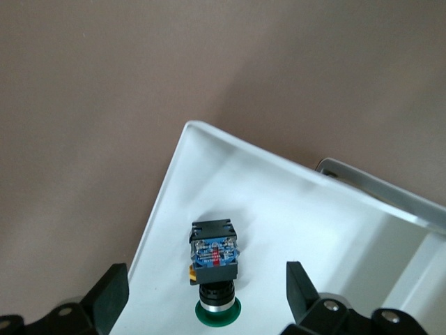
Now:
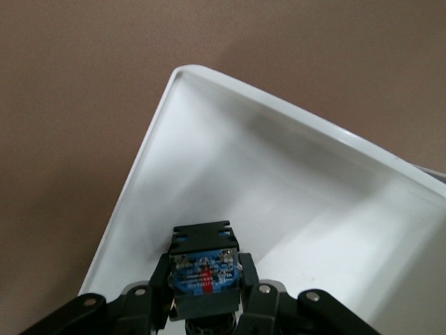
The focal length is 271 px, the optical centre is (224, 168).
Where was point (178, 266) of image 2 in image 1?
[197, 248]
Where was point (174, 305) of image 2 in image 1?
[194, 274]
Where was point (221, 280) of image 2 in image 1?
[225, 257]
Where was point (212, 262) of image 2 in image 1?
[220, 245]
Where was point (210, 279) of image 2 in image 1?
[219, 256]
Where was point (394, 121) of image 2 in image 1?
[364, 134]
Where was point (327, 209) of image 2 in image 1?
[300, 207]
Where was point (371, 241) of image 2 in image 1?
[334, 229]
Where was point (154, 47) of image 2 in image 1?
[173, 94]
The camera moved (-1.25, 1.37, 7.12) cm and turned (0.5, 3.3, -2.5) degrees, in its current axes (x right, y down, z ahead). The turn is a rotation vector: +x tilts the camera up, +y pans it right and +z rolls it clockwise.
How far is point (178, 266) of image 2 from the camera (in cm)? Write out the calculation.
Match in image 1: (197, 248)
Lens distortion: small
With the camera's turn undone = (197, 248) rotated by (-0.5, -3.3, 2.5) degrees = (177, 250)
Shift in y = 250 - 266 = -16 px
Pixels from centre = 250 - 168 = 82 px
Depth = (focal length * move down - pixels from centre * move ahead) / shift = (271 * 1.37 - 82 * 7.12) / (-16) = (371.27 - 583.84) / (-16) = -212.57 / (-16) = 13.3 cm
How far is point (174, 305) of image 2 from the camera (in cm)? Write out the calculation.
Match in image 1: (194, 274)
Lens distortion: small
With the camera's turn undone = (194, 274) rotated by (-0.5, -3.3, 2.5) degrees = (173, 276)
Shift in y = 276 - 305 = -29 px
Pixels from centre = 276 - 168 = 108 px
Depth = (focal length * move down - pixels from centre * move ahead) / shift = (271 * 1.37 - 108 * 7.12) / (-29) = (371.27 - 768.96) / (-29) = -397.69 / (-29) = 13.7 cm
